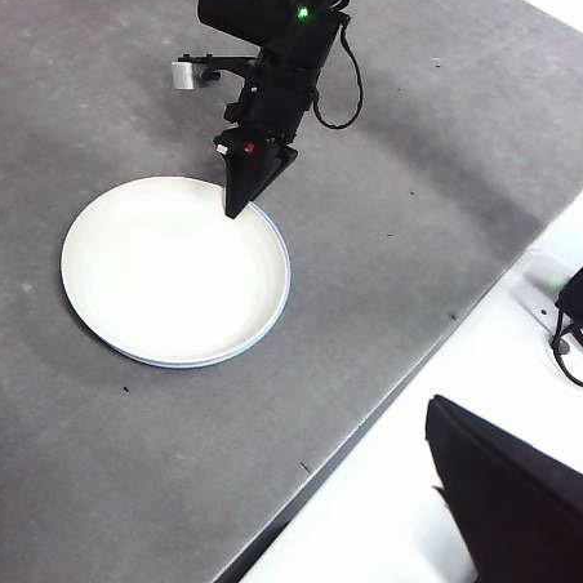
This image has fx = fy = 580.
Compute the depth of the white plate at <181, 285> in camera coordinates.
Its depth is about 55.3 cm.
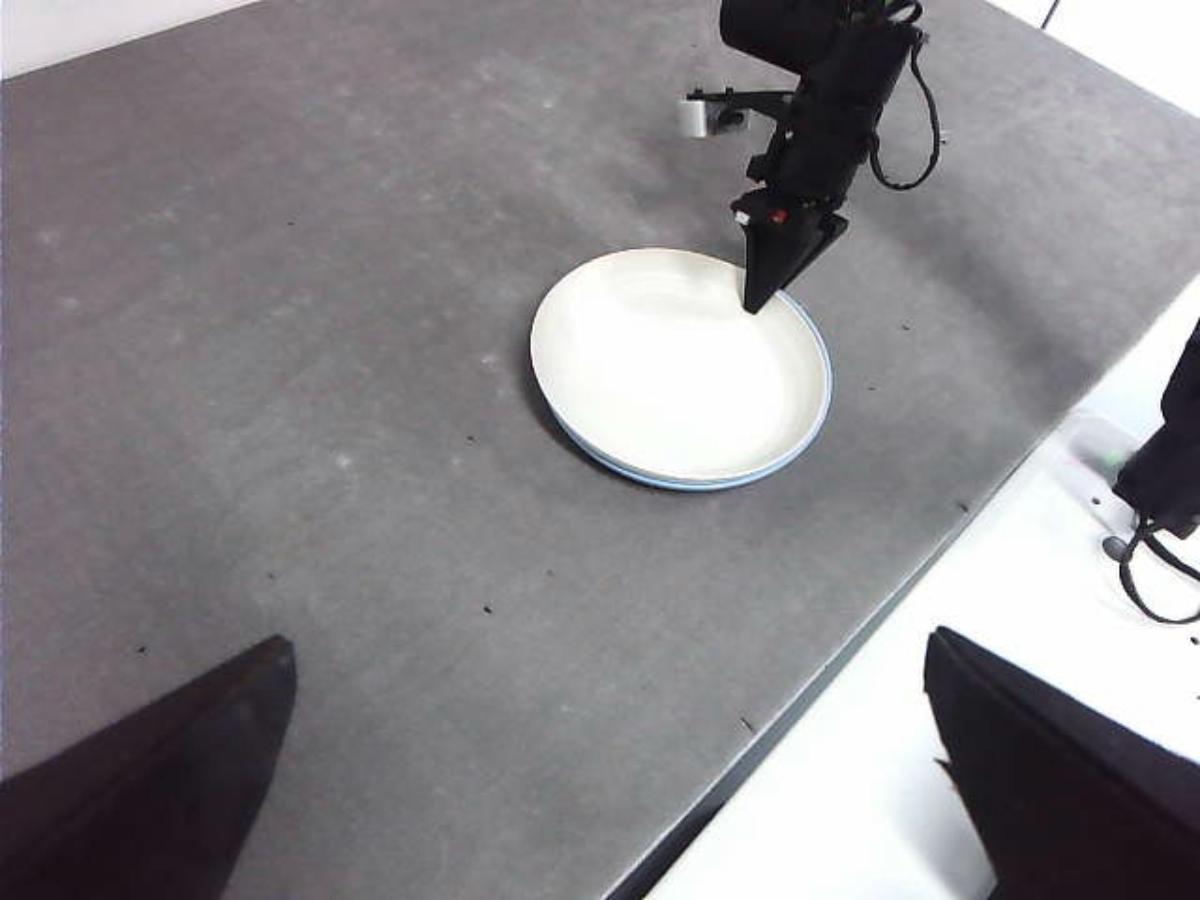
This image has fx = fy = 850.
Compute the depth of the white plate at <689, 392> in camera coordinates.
Its depth is about 58.9 cm.
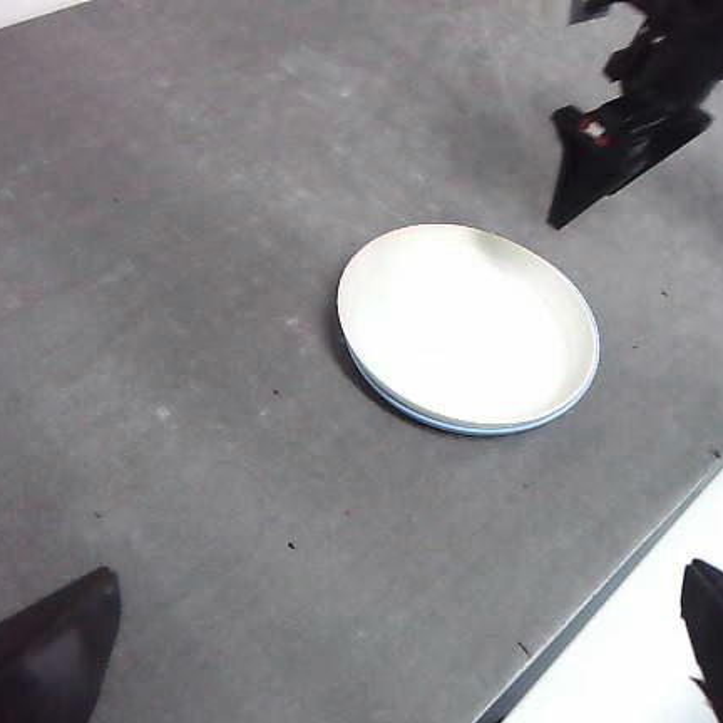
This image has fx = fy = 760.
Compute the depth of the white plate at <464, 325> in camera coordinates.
Its depth is about 60.4 cm.
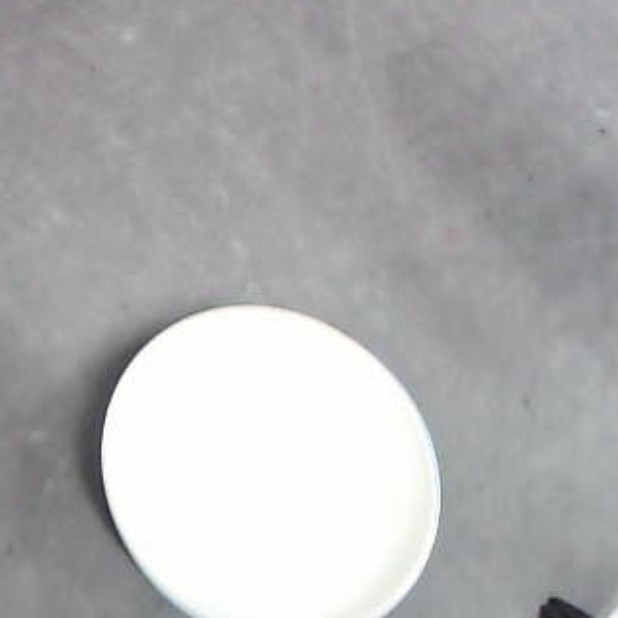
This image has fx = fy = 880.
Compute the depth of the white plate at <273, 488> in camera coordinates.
Its depth is about 52.4 cm.
